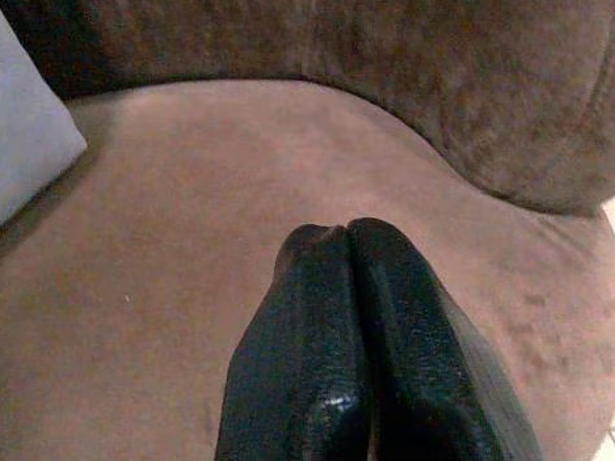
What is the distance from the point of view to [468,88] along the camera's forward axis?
1.397 feet

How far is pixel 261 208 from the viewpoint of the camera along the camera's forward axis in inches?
17.53

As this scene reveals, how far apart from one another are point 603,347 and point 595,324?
1.8cm

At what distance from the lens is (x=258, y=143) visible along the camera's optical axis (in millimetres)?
498

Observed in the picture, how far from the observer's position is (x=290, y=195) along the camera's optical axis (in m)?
0.45

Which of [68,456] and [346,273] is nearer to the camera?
[346,273]

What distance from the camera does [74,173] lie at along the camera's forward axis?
484mm

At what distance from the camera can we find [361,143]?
0.50 meters

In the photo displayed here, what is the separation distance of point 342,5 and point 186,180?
0.22 metres

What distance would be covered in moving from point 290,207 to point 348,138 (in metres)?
0.11

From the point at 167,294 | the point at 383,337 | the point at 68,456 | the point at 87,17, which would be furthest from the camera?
the point at 87,17

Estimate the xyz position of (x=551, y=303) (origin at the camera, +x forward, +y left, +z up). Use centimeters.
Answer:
(41.3, -18.6, -5.5)

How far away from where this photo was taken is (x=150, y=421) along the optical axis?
0.35 m

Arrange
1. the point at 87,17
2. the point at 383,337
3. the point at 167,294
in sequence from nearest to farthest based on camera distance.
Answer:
1. the point at 383,337
2. the point at 167,294
3. the point at 87,17

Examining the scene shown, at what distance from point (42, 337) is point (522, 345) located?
1.121 feet

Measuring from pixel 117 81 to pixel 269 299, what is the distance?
0.55m

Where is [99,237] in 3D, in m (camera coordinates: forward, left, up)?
(0.433, 0.170, -0.006)

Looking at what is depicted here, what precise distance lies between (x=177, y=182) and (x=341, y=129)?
0.17 meters

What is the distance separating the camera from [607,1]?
333 mm

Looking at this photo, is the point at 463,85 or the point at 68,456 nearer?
the point at 68,456

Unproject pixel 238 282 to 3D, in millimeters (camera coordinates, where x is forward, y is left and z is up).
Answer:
(402, 52, -38)

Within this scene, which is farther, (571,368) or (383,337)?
(571,368)

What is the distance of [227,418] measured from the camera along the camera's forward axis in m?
0.07
